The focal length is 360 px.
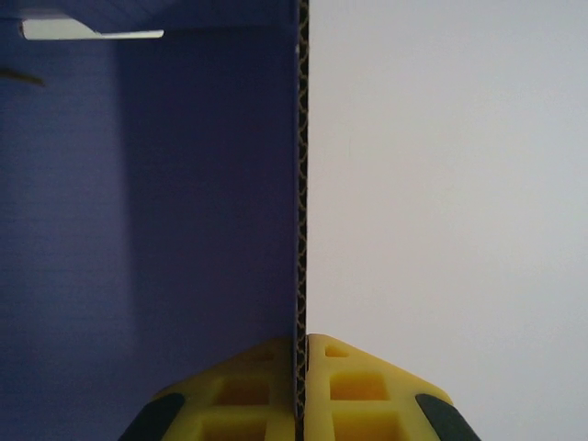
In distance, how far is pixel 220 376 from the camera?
7.0cm

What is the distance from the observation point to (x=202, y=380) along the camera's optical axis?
0.225ft

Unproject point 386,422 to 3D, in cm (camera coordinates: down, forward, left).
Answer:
(3.3, 5.8, -1.5)

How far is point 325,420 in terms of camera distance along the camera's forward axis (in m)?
0.06

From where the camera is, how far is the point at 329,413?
58mm

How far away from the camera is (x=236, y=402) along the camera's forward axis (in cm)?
6.9

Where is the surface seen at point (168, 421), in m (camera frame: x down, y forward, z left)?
(0.032, 0.056, 0.020)

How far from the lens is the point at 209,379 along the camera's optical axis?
6.9 centimetres

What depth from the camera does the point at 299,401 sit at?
6.0 centimetres

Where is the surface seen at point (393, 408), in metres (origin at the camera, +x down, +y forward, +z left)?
(0.031, 0.059, -0.016)

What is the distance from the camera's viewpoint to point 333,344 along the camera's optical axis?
8.3cm

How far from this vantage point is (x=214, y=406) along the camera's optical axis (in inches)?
2.38
